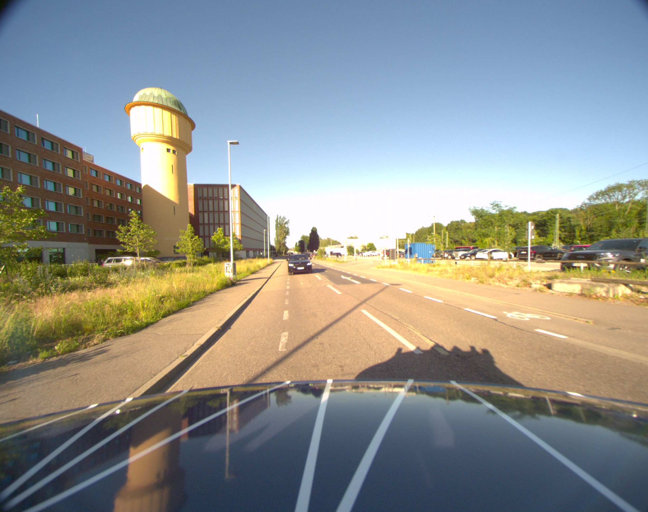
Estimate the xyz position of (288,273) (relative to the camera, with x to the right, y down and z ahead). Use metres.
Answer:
(-3.26, 1.65, 22.28)

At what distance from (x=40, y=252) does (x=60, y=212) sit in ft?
123

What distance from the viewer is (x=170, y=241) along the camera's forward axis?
171 ft

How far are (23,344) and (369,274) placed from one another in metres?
17.8

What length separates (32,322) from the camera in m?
4.96

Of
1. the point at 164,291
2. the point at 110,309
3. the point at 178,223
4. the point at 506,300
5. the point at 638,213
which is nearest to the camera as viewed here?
the point at 110,309

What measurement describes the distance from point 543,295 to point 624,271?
4.81 meters

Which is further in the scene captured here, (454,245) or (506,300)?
(454,245)

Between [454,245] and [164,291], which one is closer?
[164,291]

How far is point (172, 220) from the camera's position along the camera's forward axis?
52256 mm

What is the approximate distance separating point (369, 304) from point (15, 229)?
1596 cm

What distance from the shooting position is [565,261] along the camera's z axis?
35.2 ft

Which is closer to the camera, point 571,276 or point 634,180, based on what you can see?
point 571,276

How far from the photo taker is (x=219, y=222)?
219ft

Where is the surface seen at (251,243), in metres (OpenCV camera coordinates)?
(-23.67, -3.92, 79.70)

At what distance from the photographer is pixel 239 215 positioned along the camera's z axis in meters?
67.4

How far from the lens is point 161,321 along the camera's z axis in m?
6.53

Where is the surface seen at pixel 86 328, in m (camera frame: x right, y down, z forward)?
(-5.13, 1.58, 5.32)

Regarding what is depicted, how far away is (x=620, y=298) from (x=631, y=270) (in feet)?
15.9

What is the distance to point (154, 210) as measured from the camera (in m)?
51.1

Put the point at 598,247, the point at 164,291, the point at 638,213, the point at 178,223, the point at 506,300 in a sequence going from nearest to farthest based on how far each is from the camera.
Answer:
1. the point at 506,300
2. the point at 164,291
3. the point at 598,247
4. the point at 178,223
5. the point at 638,213

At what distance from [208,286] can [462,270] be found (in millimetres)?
13825

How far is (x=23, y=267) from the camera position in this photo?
1244 centimetres
